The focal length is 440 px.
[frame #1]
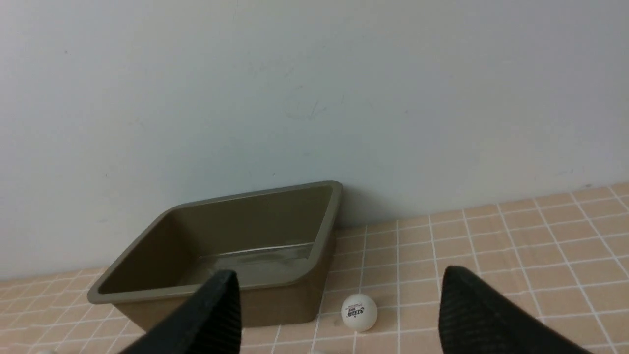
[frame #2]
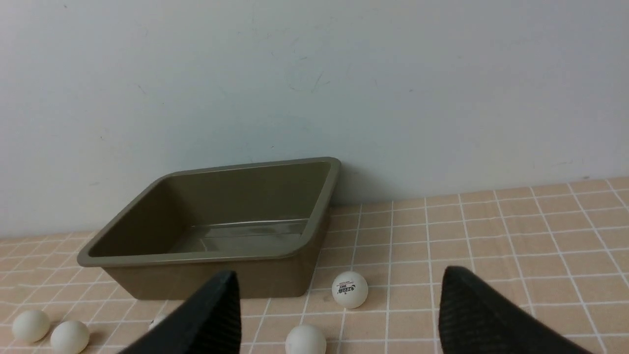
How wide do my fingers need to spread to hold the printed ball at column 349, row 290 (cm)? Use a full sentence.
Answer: The span of the printed ball at column 349, row 290 from edge to edge is 4.0 centimeters.
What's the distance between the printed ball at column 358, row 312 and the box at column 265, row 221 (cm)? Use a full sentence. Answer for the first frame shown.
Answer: The real-world distance between the printed ball at column 358, row 312 and the box at column 265, row 221 is approximately 25.9 centimeters.
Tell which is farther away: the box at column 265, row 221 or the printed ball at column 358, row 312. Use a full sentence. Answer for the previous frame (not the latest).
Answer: Between the printed ball at column 358, row 312 and the box at column 265, row 221, the one that lies farther from the camera is the box.
